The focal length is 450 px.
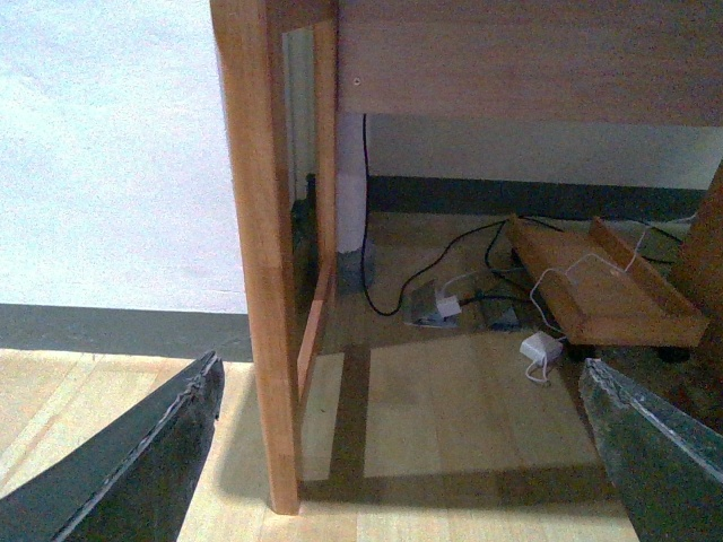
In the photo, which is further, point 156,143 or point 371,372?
point 371,372

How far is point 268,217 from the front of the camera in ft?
1.207

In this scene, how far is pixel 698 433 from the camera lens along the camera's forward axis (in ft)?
0.247

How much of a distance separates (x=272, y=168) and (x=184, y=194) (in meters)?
0.386

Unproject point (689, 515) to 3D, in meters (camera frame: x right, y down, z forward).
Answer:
(0.053, 0.039, 0.073)

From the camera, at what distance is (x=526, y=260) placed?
3.086 feet

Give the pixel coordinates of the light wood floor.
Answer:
(452,395)

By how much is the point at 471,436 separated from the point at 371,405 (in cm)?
16.7

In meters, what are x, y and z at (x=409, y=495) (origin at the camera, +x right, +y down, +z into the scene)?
(0.067, 0.301, 0.619)

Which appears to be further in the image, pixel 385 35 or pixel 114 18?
pixel 385 35

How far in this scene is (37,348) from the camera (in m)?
0.852

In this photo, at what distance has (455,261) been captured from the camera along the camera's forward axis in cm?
112.5

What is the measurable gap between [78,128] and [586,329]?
821 millimetres

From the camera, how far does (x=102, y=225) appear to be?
704mm

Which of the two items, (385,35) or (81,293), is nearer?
(385,35)

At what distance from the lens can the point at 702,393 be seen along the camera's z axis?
2.626 ft

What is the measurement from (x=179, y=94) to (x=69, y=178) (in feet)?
0.732

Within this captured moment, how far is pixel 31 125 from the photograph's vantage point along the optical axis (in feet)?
2.046
